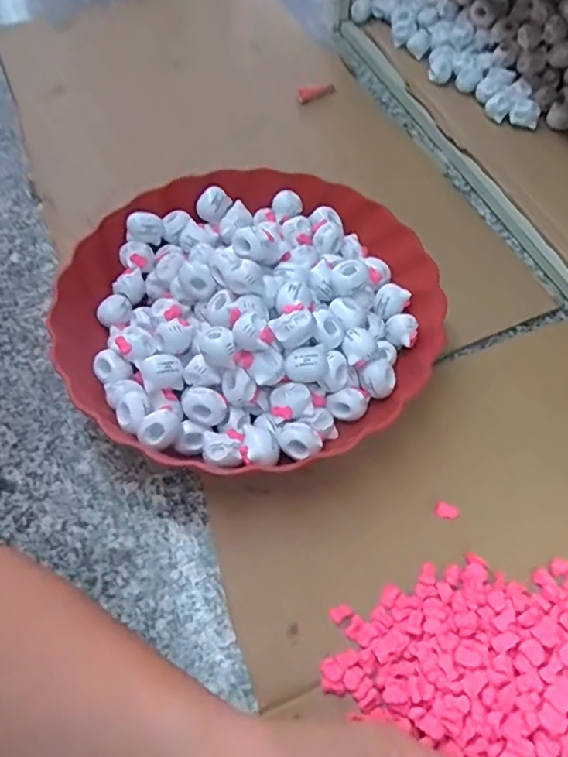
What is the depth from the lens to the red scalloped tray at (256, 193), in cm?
38.7
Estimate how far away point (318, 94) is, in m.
0.574
